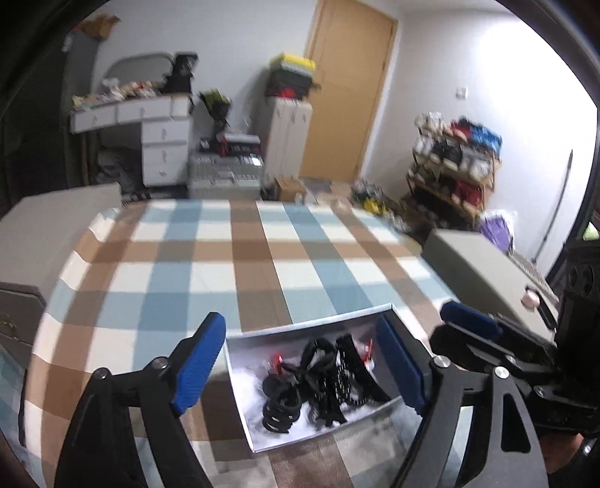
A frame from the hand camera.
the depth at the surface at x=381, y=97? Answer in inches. About 74.9 inches.
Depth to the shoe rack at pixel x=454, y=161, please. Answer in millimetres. Maybe 1156 millimetres.
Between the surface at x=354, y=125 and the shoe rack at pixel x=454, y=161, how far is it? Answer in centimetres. Close to 124.9 centimetres.
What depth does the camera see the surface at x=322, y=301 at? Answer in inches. I'd estimate 12.5 inches.
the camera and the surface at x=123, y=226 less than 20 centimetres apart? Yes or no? no
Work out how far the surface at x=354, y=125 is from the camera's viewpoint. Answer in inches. The depth is 81.3 inches.
